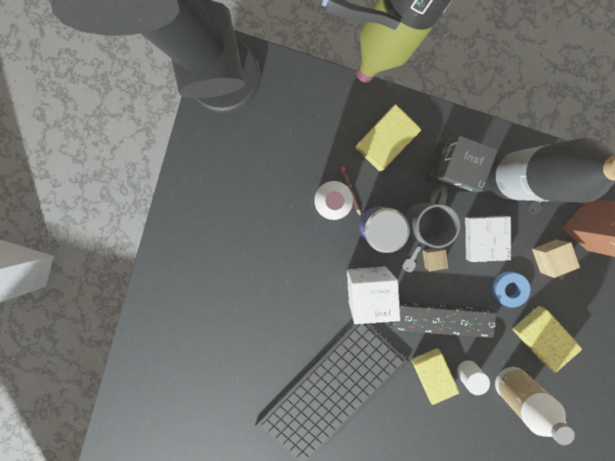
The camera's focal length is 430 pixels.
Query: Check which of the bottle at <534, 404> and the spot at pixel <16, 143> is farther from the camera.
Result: spot at pixel <16, 143>
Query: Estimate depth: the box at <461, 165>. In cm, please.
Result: 68.6
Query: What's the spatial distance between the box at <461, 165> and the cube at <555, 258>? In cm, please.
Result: 27.2
